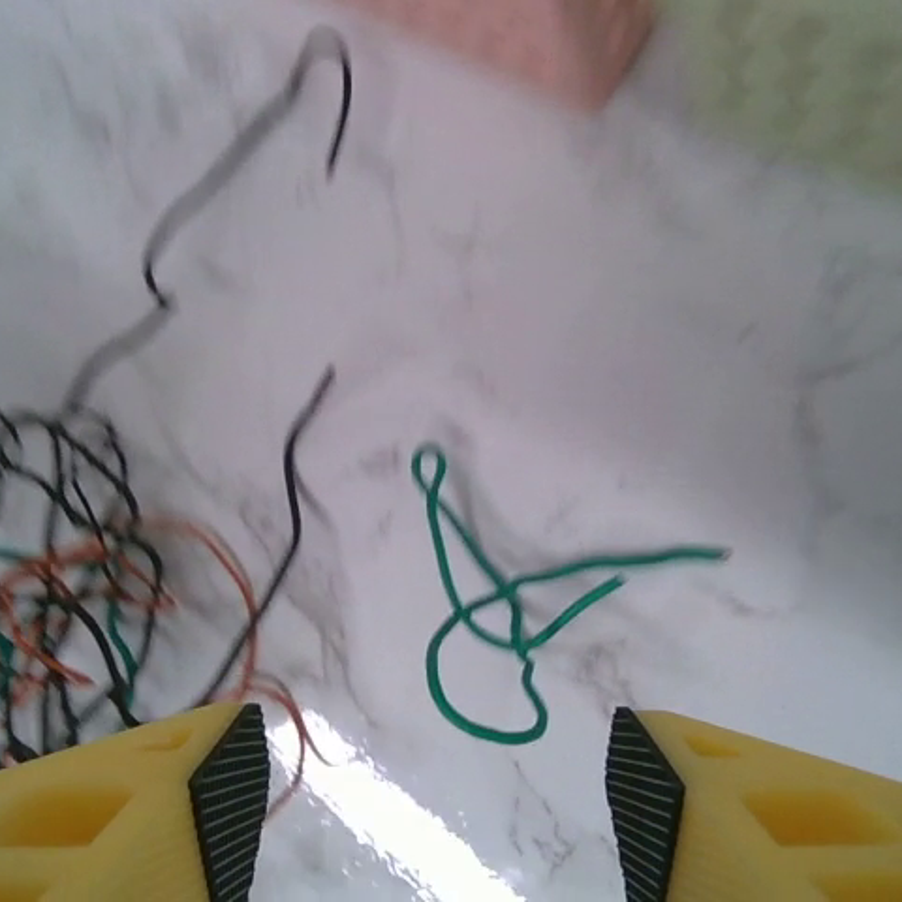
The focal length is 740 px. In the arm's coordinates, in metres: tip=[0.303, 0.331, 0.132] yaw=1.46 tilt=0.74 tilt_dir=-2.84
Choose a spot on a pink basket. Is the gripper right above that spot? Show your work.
Pink basket: at (570, 47)
Where the gripper would land: (586, 674)
Error right in the picture ≈ 0.010 m (measured parallel to the ground, though from here the point appears left of the landing spot)
Error up in the picture ≈ 0.153 m
Picture right, in the arm's axes = (cos(yaw), sin(yaw)) = (cos(1.46), sin(1.46)) = (0.111, 0.994)
Picture up, in the arm's axes = (-sin(yaw), cos(yaw)) = (-0.994, 0.111)
Move = error right × picture right + error up × picture up = 0.010 × (0.111, 0.994) + 0.153 × (-0.994, 0.111) = (-0.151, 0.027) m
New position = tip + move = (0.303, 0.331) + (-0.151, 0.027) = (0.152, 0.358) m
Distance to move = √((-0.151)² + 0.027²) = 0.153 m
Lined up (within 0.02 m)? 0.153 ≥ 0.02, so no
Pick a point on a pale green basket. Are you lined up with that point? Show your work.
Pale green basket: at (824, 79)
Where the gripper would land: (586, 674)
Error right in the picture ≈ 0.064 m
Error up in the picture ≈ 0.125 m
Picture right, in the arm's axes = (cos(yaw), sin(yaw)) = (cos(1.46), sin(1.46)) = (0.111, 0.994)
Picture up, in the arm's axes = (-sin(yaw), cos(yaw)) = (-0.994, 0.111)
Move = error right × picture right + error up × picture up = 0.064 × (0.111, 0.994) + 0.125 × (-0.994, 0.111) = (-0.117, 0.077) m
New position = tip + move = (0.303, 0.331) + (-0.117, 0.077) = (0.186, 0.408) m
Distance to move = √((-0.117)² + 0.077²) = 0.140 m
Lined up (within 0.02 m)? 0.140 ≥ 0.02, so no
